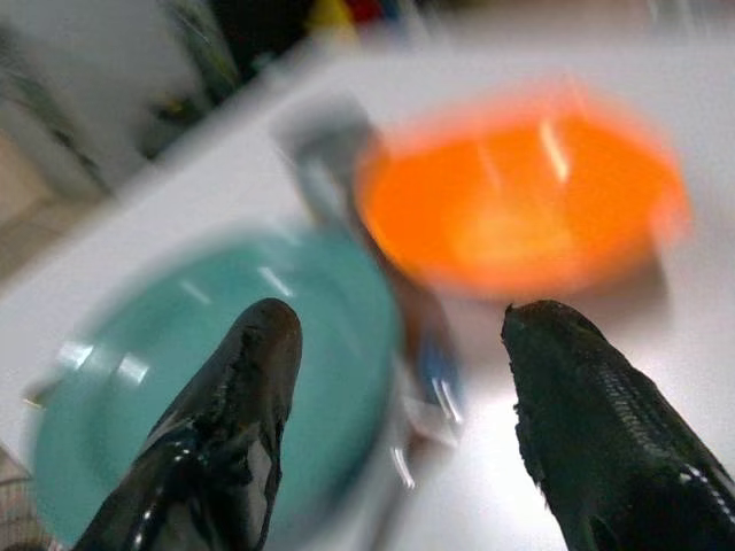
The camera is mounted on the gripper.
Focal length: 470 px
### Q: distance between the bowl located at (517, 207) and the surface at (185, 288)? [centimetres] No need to be exact.
25 centimeters

### I want the one farther from the camera, the bowl located at (517, 207) or the plate located at (333, 333).
the bowl

### What is the distance between the camera and the surface at (185, 288)? [centimetres] No need to be exact.
35 centimeters

### The surface at (550, 225) is how far from the camera? [centimetres] No need to be exact.
32 centimeters

### how about the surface at (551, 433), is it farther than 4 centimeters from the camera
yes

### Out of the surface at (613, 416) and the surface at (658, 167), which one is the farther away?
the surface at (658, 167)

